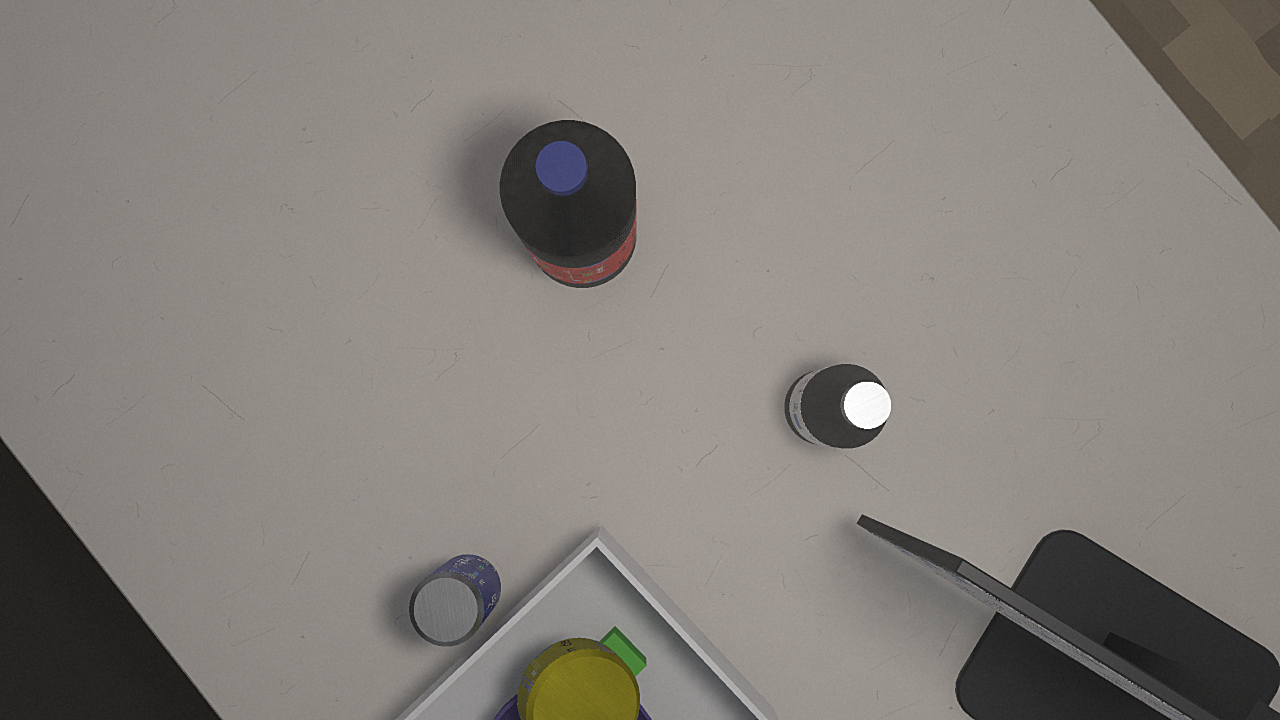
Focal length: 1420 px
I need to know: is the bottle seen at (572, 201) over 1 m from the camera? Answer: Nope.
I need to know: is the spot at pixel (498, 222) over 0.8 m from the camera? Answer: Yep.
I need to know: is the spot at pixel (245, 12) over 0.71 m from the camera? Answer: Yep.
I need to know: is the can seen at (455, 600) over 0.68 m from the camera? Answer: Yep.
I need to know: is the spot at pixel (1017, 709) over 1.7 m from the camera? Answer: Nope.
